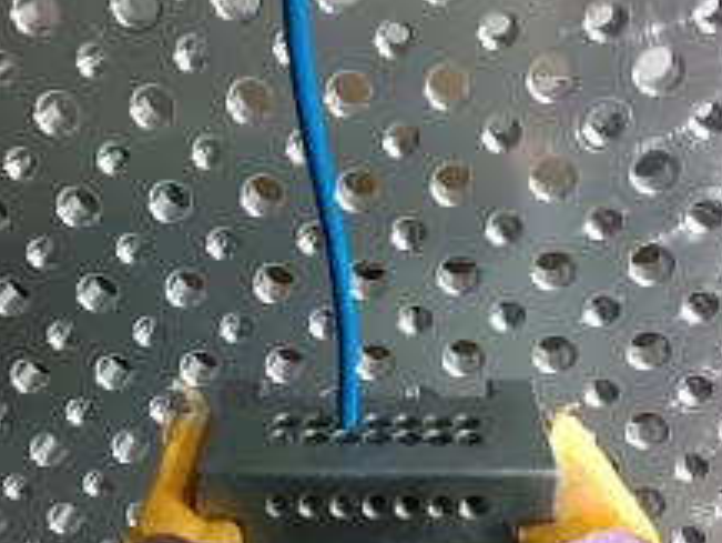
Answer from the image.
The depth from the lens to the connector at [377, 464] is 11cm.
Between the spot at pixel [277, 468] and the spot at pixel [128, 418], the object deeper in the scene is the spot at pixel [128, 418].
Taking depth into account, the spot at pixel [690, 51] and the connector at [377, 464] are 12cm apart.
